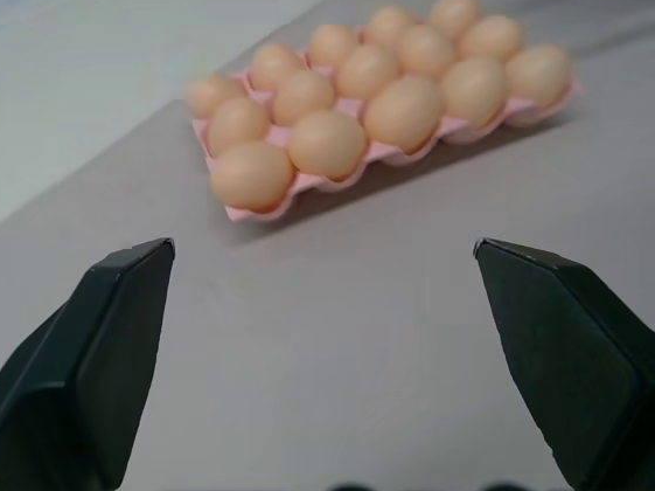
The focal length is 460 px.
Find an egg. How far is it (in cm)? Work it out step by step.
Position in the image: (326, 145)
Opposite edges: (293, 128), (359, 161)
Size in pixels = √((359 − 293)² + (161 − 128)²) = 74 px
True size ≈ 4.1 cm
Depth = focal length × true size / size in pixels = 460 × 4.1 / 74 = 25.5 cm
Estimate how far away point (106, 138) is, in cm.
35.7
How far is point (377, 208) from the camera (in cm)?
26.6
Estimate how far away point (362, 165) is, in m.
0.259
